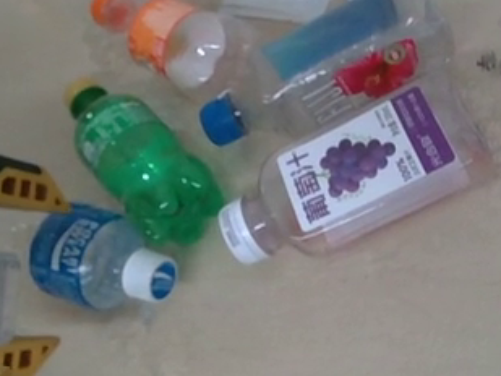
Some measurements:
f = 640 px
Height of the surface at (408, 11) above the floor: 4 cm
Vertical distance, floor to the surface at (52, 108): 0 cm
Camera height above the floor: 36 cm
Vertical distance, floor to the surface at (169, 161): 5 cm
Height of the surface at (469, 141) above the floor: 4 cm
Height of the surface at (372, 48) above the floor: 5 cm
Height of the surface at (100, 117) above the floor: 6 cm
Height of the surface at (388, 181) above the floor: 4 cm
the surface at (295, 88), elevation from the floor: 5 cm
